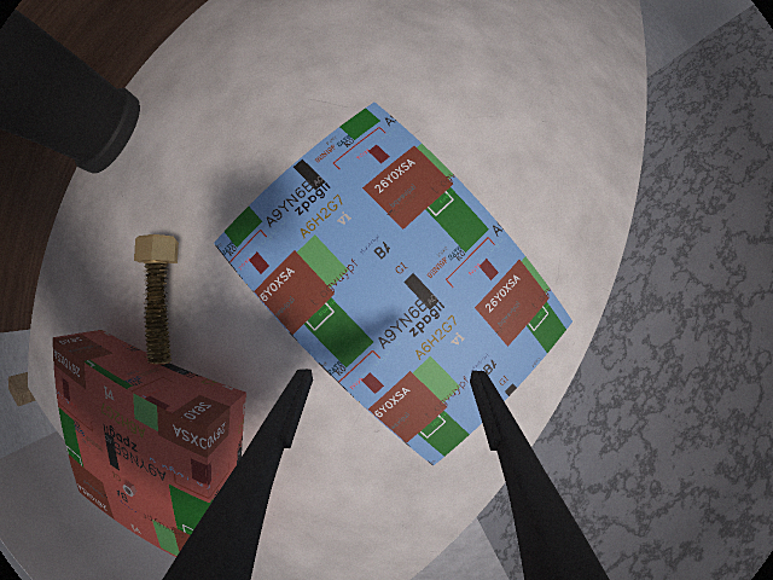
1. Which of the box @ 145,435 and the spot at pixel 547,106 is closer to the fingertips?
the box @ 145,435
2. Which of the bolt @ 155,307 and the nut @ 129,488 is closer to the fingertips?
the bolt
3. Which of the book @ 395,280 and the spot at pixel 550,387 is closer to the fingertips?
the book @ 395,280
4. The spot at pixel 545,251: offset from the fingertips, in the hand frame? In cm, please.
right 11.5 cm, up 2.2 cm, forward 10.7 cm
